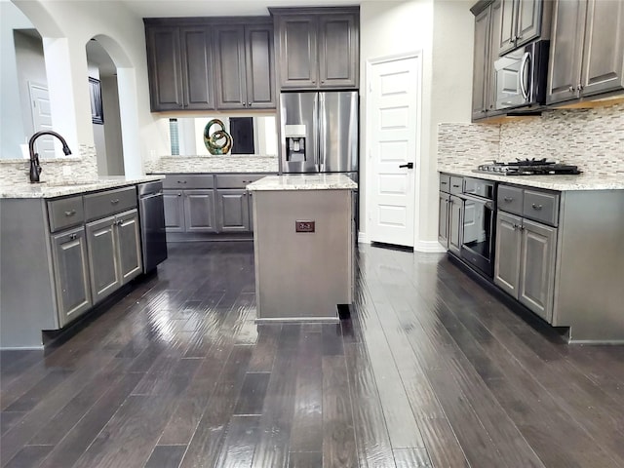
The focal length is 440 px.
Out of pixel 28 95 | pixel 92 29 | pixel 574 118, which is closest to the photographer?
pixel 574 118

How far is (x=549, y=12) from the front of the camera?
3.01 metres

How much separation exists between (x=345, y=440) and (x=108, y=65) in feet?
23.2

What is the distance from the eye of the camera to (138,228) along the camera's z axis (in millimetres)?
3631

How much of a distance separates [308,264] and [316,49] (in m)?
3.31

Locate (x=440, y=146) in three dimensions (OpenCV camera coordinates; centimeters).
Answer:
(134, -91, 460)

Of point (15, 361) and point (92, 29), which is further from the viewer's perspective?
point (92, 29)

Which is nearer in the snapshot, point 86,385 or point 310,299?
point 86,385

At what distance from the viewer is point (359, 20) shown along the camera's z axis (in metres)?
5.04

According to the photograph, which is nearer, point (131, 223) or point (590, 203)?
point (590, 203)

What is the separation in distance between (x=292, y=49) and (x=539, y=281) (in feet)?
12.7

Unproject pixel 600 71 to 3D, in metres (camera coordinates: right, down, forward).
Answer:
(1.64, -0.93, 2.51)

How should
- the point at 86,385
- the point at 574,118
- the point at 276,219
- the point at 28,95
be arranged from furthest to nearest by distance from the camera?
1. the point at 28,95
2. the point at 574,118
3. the point at 276,219
4. the point at 86,385

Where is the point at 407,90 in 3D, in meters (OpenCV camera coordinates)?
(1.01, -1.53, 4.67)

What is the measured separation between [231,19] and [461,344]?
183 inches

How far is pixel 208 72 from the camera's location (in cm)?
548

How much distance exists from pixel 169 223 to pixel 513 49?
4.13 m

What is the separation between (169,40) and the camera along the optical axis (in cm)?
541

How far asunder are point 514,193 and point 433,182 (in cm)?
181

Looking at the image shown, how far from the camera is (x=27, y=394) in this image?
2.01 metres

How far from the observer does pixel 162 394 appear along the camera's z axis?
2.00 m

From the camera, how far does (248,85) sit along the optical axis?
5.48 meters

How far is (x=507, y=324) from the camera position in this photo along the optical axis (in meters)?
2.75
